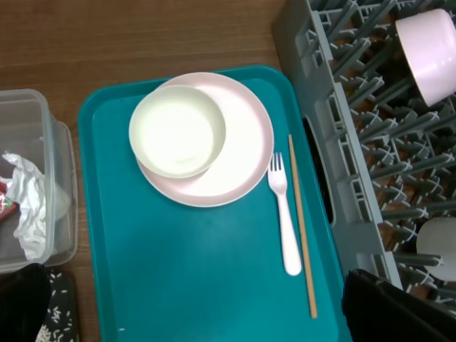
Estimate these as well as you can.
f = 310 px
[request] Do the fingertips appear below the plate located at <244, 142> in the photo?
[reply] Yes.
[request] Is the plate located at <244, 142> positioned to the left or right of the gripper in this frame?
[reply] Right, no doubt.
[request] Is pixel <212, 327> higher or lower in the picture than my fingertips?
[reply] In the picture, pixel <212, 327> appears lower than the fingertips.
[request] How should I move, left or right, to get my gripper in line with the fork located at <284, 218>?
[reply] Right, as far as I can tell.
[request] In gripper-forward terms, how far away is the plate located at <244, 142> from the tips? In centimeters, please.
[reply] Looks like 32.9 centimeters.
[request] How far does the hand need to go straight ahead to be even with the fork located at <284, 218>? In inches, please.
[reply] 10.4 inches or so.
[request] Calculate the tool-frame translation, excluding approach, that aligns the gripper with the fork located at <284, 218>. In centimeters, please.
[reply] You'd move 11.3 centimeters right and 16.0 centimeters down.
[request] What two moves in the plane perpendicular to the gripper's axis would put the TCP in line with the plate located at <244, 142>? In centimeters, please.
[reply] Go 6.4 centimeters right and 7.9 centimeters down.
